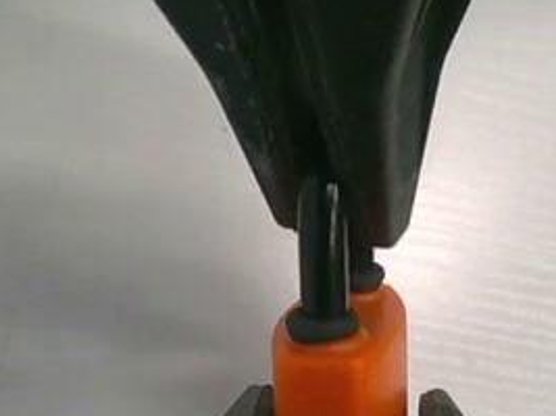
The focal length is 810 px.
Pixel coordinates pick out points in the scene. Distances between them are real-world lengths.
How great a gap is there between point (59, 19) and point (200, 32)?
118 mm

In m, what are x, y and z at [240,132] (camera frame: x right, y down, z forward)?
(-0.005, -0.010, 0.114)

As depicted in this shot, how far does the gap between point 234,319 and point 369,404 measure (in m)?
0.061

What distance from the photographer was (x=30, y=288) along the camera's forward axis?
0.172m

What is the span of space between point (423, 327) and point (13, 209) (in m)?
0.092

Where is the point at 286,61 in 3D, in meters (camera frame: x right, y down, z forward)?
(0.001, -0.017, 0.101)

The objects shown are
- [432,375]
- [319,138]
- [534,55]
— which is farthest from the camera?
[534,55]

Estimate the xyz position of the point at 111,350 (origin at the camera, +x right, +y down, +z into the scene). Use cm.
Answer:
(-3.4, 2.9, 16.7)

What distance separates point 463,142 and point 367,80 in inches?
4.22

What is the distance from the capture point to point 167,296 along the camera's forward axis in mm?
173

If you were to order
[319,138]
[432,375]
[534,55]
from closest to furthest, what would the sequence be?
[319,138]
[432,375]
[534,55]

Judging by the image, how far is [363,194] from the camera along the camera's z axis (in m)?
0.118

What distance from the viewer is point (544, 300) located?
178 mm

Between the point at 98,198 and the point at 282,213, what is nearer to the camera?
the point at 282,213

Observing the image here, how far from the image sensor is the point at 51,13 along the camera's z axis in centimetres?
20.6

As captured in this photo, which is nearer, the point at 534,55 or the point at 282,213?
the point at 282,213

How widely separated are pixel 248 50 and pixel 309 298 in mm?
38

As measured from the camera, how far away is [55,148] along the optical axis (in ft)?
0.618

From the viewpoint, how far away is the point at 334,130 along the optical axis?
0.106 metres

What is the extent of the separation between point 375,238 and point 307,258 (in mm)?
15

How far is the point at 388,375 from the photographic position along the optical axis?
0.388ft

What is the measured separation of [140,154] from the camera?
189 mm

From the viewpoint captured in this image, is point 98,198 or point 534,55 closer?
point 98,198
